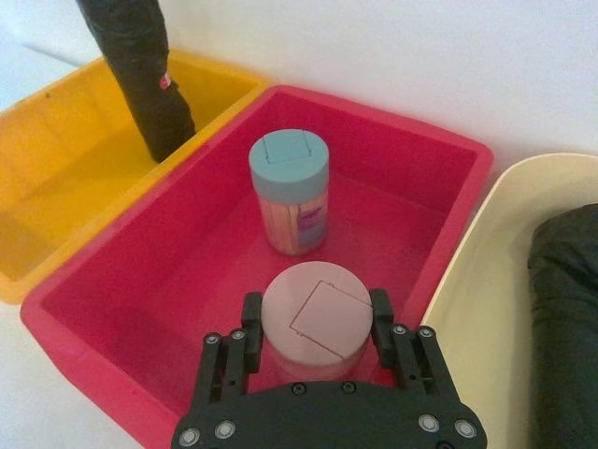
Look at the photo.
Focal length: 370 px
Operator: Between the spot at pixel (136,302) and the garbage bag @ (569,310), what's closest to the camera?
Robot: the garbage bag @ (569,310)
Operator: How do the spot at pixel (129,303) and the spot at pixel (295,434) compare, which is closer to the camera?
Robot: the spot at pixel (295,434)
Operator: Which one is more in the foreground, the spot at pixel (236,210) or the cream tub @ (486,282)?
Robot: the cream tub @ (486,282)
